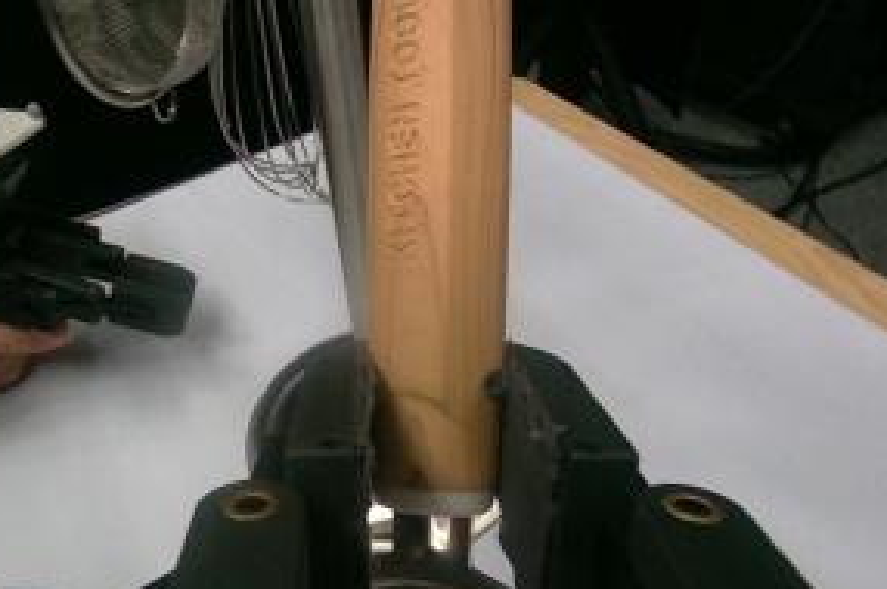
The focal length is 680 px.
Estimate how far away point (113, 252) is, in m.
0.366
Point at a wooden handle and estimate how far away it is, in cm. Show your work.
Pixel: (441, 38)
Endpoints: (370, 248), (503, 248)
Size in pixels = 503 - 370 = 133 px
Actual size ≈ 1.9 cm
Distance = focal length · actual size / size in pixels = 680 · 1.9 / 133 = 9.7 cm
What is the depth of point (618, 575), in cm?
7.4
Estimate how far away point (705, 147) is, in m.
1.463
